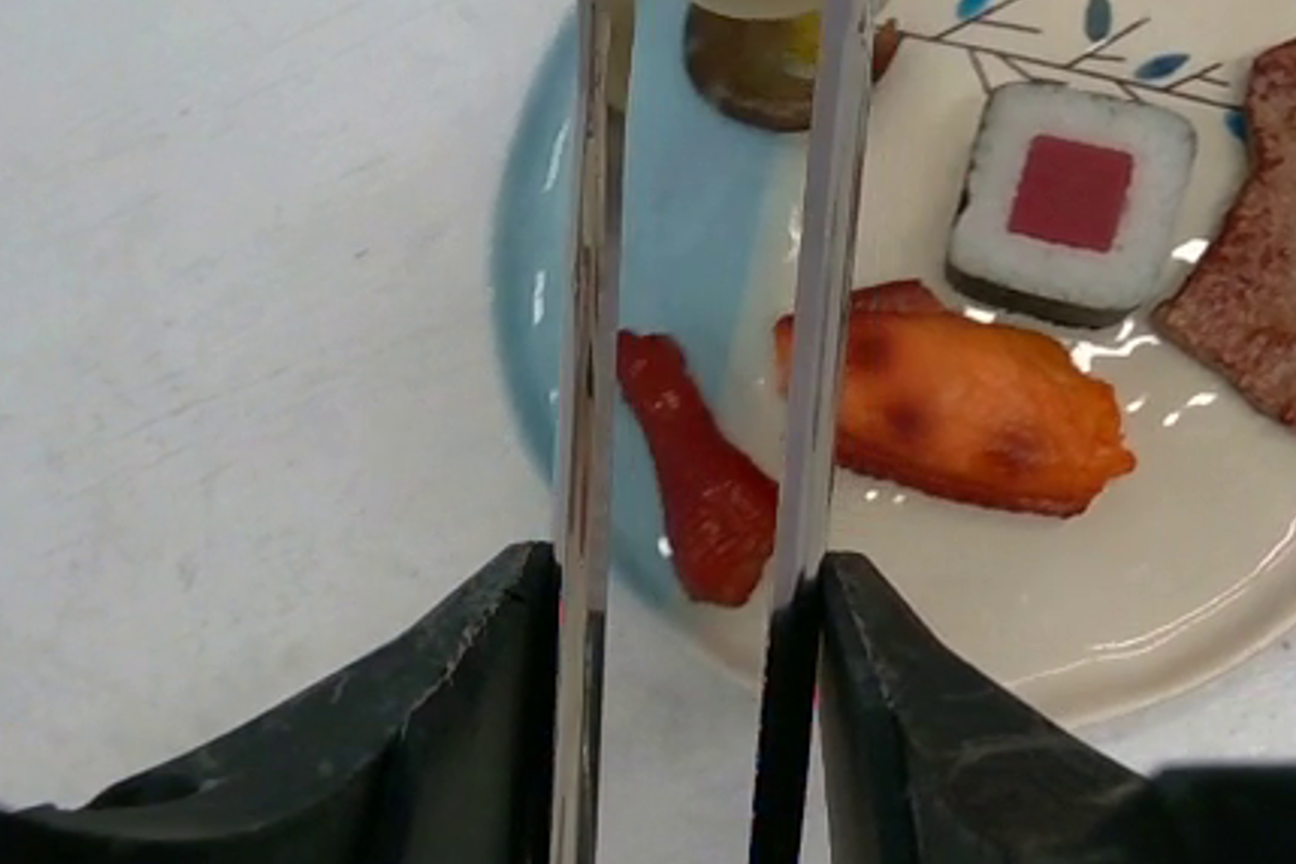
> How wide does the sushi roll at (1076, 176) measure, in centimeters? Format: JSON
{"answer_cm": 4.1}
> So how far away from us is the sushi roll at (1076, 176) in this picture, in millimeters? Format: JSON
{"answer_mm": 232}
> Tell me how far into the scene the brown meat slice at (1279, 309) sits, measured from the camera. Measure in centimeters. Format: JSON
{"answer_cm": 23.8}
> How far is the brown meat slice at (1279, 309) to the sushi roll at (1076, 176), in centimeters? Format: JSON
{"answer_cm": 5.0}
